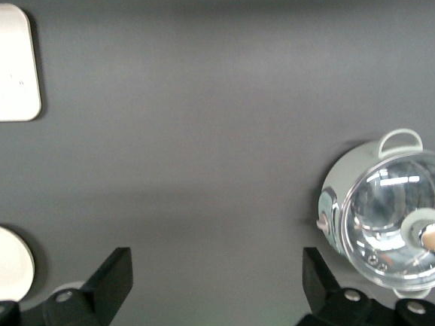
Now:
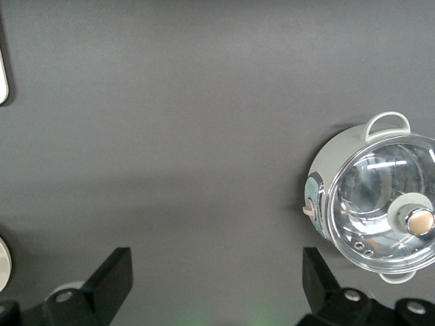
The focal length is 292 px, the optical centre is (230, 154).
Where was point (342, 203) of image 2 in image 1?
[356, 218]
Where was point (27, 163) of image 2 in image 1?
[54, 173]
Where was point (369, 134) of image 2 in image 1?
[382, 150]
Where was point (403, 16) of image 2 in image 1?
[414, 38]
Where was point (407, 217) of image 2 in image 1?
[420, 233]
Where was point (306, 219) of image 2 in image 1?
[320, 233]
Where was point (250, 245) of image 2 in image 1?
[263, 257]
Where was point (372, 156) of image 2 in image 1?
[385, 171]
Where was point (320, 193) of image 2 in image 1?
[334, 208]
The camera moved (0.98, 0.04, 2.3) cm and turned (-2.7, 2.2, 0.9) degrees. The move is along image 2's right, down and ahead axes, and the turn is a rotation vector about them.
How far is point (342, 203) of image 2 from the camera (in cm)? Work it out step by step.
Same point in image 1: (356, 218)
Lens distortion: small
Without the rotation = (356, 218) rotated by (2.7, -2.2, -0.9) degrees = (343, 201)
Shift in y = 201 - 203 = -2 px, too small to triangulate
Estimated depth: about 58.4 cm
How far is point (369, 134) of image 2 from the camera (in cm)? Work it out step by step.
Same point in image 1: (382, 150)
Lens distortion: small
Without the rotation = (382, 150) rotated by (2.7, -2.2, -0.9) degrees = (368, 134)
Shift in x = 368 - 369 = -1 px, too small to triangulate
Estimated depth: about 48.4 cm
